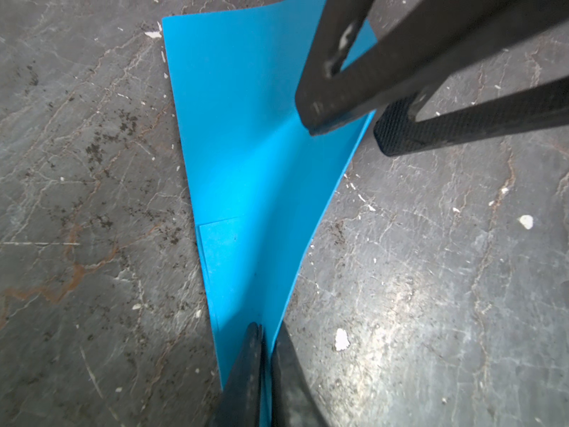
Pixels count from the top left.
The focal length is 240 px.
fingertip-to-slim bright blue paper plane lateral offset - 1 mm to the right.
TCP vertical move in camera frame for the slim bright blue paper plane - Up.
